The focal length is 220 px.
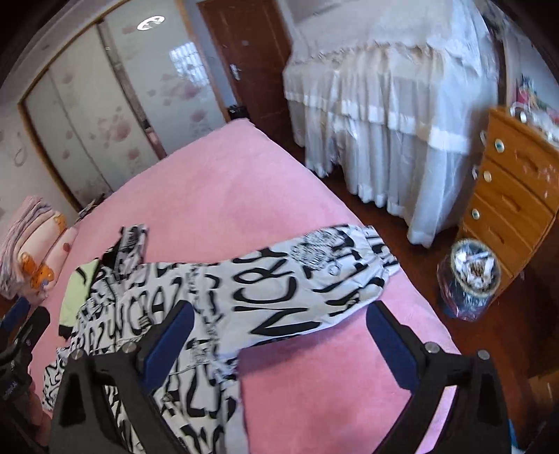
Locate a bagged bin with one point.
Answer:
(471, 276)

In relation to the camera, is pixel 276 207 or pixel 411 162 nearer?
pixel 276 207

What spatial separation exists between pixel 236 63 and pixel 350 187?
224.5 centimetres

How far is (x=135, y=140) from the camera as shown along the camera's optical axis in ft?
5.406

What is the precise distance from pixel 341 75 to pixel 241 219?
2.955 ft

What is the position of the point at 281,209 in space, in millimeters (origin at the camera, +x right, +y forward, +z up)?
(3, 504, 72)

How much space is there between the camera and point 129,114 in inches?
56.54

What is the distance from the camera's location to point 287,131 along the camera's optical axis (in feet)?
7.778

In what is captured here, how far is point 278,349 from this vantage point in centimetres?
29.3

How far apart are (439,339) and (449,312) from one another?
64.8 centimetres

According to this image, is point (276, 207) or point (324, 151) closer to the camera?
point (276, 207)

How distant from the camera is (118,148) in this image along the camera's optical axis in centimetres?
160.4

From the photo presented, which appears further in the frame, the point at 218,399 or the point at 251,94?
the point at 251,94

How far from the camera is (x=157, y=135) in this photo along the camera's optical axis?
171.0 centimetres

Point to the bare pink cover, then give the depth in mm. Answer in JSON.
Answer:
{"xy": [332, 384], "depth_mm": 237}

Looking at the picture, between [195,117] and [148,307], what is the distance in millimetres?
1980

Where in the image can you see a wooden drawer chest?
(513,195)

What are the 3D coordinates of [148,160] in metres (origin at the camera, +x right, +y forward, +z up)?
(-1.391, 1.831, 0.837)

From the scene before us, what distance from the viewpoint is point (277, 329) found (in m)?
0.255

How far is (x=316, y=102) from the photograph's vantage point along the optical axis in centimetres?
108.7
